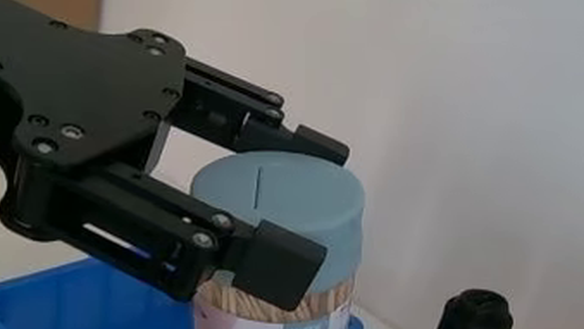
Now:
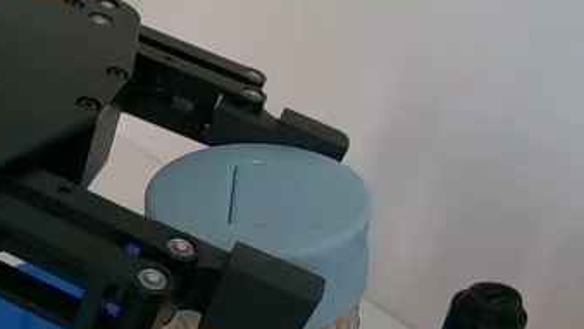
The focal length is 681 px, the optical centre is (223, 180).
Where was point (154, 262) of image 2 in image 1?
[203, 228]
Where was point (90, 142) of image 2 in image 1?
[151, 144]
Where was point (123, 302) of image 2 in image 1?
[178, 260]
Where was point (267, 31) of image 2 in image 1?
[283, 60]
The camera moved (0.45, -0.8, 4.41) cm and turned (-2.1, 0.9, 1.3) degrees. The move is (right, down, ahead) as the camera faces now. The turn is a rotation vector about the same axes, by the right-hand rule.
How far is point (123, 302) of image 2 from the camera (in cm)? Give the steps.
Match in image 1: (178, 260)
Lens distortion: small
Corrected for the turn = (178, 260) rotated by (2.1, -0.9, -1.3) degrees = (169, 236)
Parallax in y = 236 - 302 = -66 px
Pixels from centre = 236 - 180 = 56 px
Depth = (focal length * move down - pixels from centre * move ahead) / parallax = (681 * (-0.8) - 56 * 4.41) / (-66) = (-544.8 - 246.96) / (-66) = -791.76 / (-66) = 12.0 cm
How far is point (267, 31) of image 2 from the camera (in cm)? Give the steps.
Match in image 1: (283, 60)
Lens distortion: small
Corrected for the turn = (283, 60) rotated by (2.1, -0.9, -1.3) degrees = (270, 33)
Parallax in x = 270 - 267 = 3 px, too small to triangulate
Depth by eye ~ 62.2 cm
